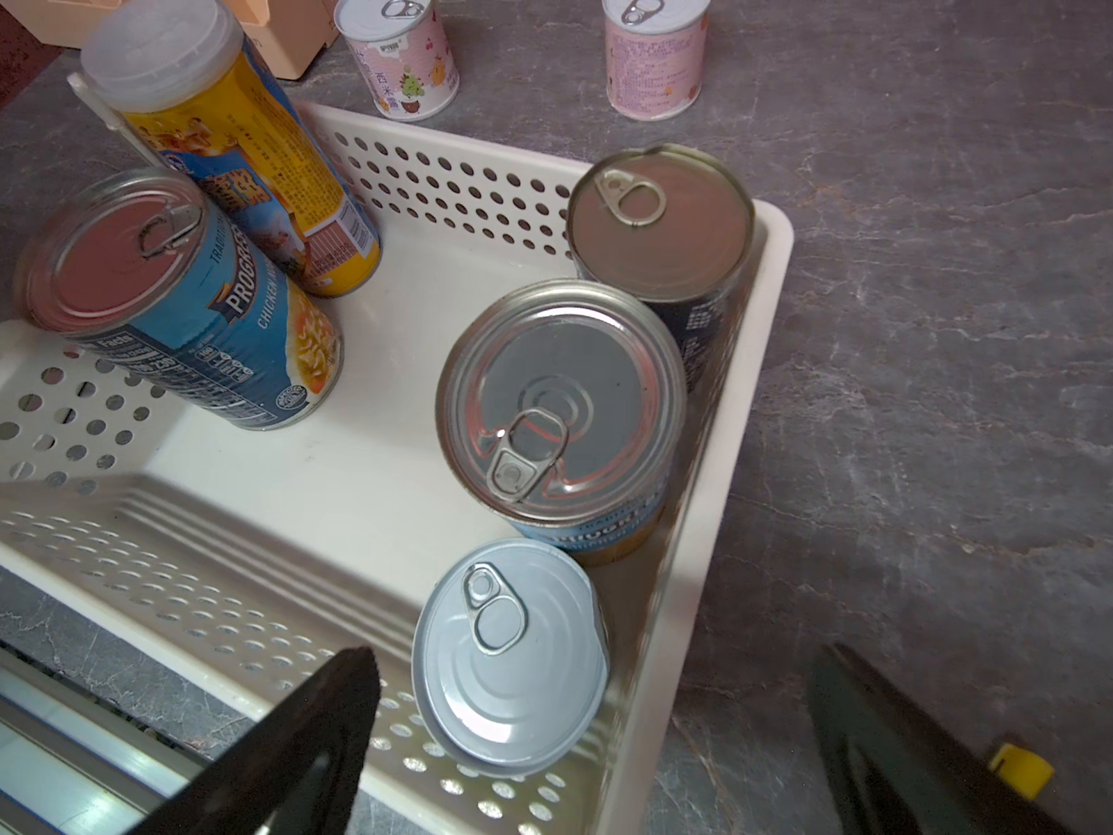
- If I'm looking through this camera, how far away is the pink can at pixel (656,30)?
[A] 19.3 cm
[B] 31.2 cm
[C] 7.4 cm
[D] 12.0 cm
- B
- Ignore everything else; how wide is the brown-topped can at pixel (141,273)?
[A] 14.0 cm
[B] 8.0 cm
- B
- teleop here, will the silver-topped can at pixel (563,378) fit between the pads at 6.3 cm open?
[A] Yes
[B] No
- B
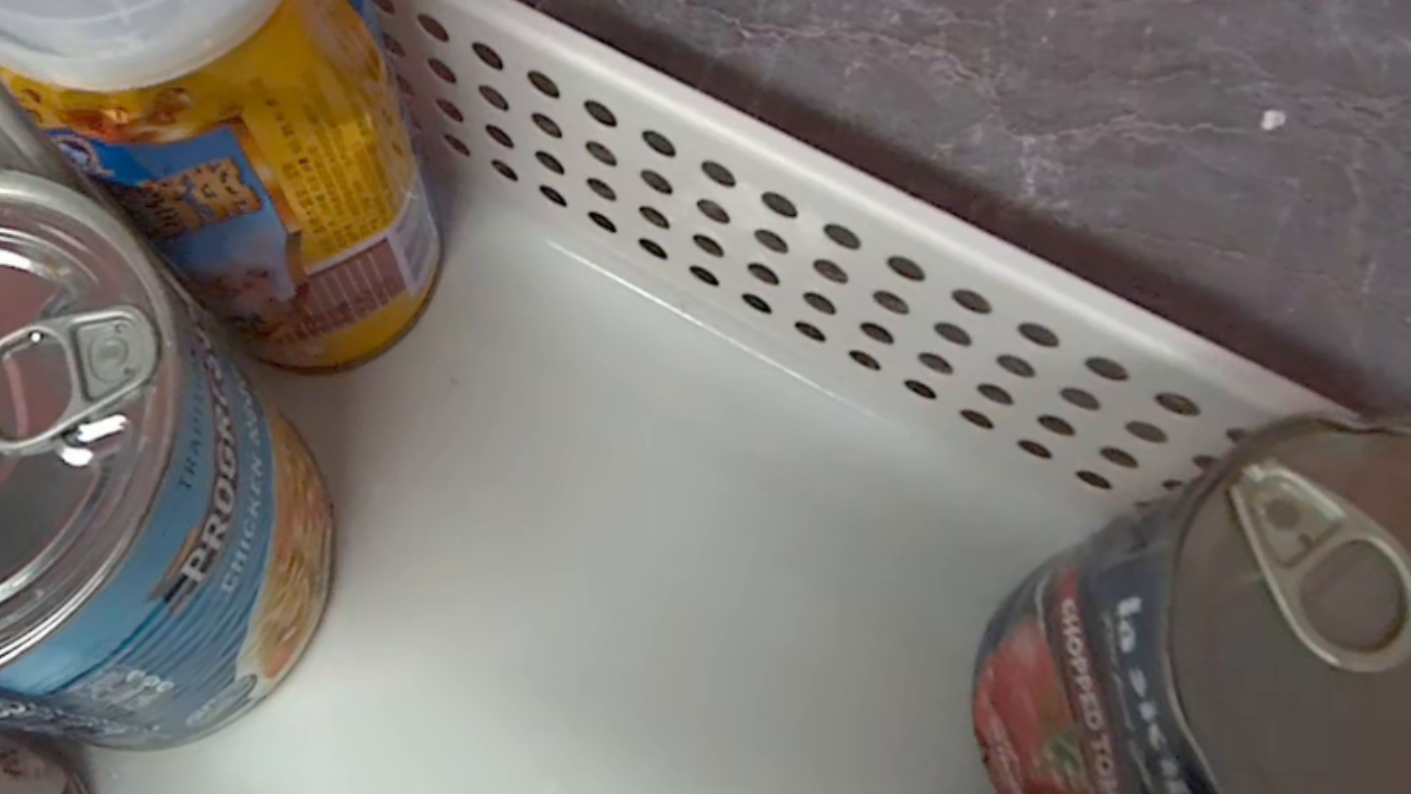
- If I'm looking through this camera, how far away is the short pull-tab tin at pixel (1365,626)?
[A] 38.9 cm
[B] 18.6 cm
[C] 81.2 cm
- B
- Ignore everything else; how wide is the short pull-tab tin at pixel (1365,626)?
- 2.1 cm
